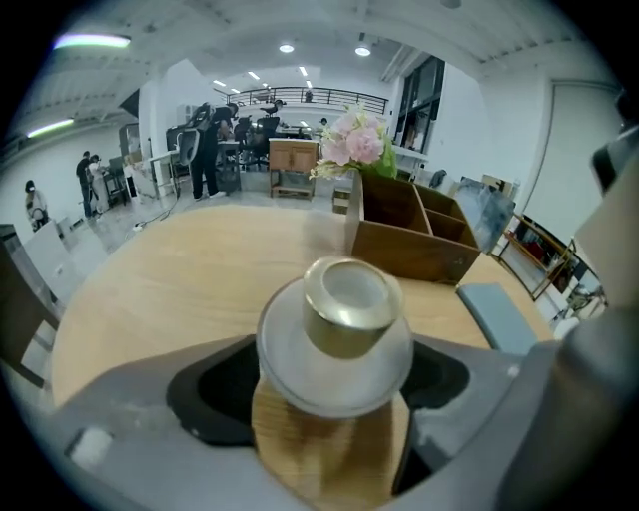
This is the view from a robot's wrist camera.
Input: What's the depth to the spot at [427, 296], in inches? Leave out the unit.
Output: 6.7
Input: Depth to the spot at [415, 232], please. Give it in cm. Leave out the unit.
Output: 14.9
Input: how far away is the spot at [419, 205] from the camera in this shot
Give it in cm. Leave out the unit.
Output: 19.3
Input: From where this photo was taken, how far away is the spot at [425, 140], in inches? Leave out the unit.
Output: 102.7
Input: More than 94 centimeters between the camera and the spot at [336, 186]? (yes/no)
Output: yes
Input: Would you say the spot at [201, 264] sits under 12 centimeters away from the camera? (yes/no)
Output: no
